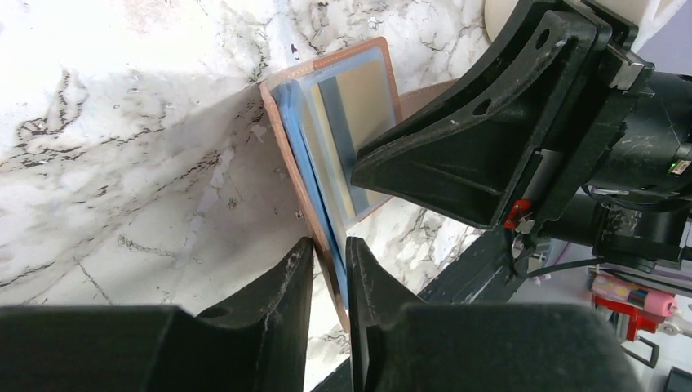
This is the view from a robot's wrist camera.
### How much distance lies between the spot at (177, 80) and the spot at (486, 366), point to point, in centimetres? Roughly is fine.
About 16 cm.

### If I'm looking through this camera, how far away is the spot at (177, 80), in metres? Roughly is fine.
About 0.15 m.

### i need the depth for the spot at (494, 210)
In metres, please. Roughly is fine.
About 0.18 m.

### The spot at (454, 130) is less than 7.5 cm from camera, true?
No.

